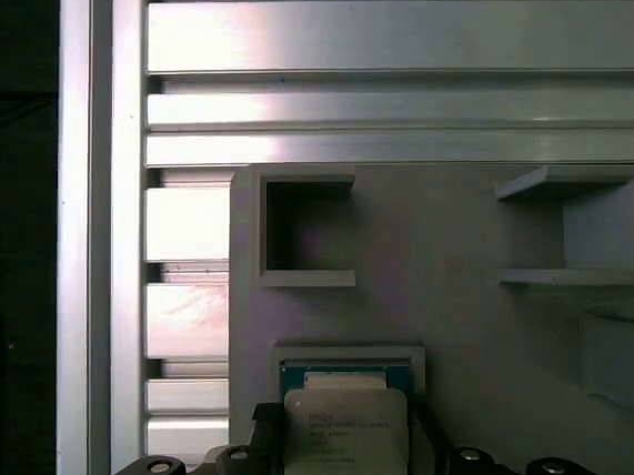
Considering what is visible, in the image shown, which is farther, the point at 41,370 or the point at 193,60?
the point at 41,370

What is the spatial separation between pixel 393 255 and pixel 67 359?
0.14m

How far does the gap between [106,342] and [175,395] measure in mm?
37

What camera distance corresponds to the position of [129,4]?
0.621 ft

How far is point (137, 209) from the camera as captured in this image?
0.605 ft

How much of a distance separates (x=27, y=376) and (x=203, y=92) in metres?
1.09

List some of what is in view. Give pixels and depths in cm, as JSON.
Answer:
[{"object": "cpu", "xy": [344, 441], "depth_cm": 14.7}]

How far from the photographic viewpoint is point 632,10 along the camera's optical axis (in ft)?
0.62

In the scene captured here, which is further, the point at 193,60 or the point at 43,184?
the point at 43,184

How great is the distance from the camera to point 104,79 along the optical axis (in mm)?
188

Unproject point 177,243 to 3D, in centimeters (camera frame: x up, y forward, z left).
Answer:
(-0.3, 18.4, 5.8)

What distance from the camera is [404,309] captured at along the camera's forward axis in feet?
0.57

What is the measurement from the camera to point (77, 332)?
0.18 meters

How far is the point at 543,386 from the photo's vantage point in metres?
0.17

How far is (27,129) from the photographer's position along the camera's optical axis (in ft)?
3.41

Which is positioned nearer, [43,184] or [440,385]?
[440,385]

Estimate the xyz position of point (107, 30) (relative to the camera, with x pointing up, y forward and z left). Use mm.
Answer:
(89, 190, 90)
